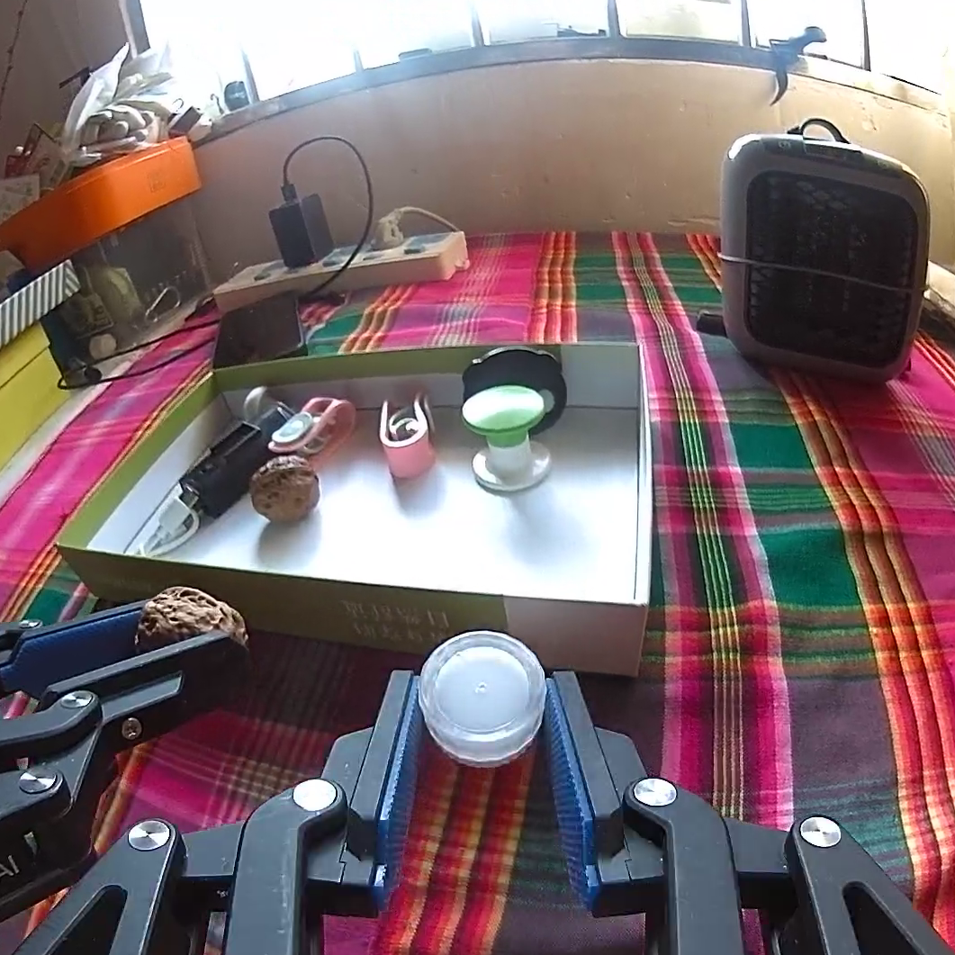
range to the white round container at column 482, row 686 (inches)	4
width of the white round container at column 482, row 686 (inches)	1
range to the orange bin at column 143, row 183 (inches)	16
distance from camera to the walnut at column 283, row 487 (inches)	9
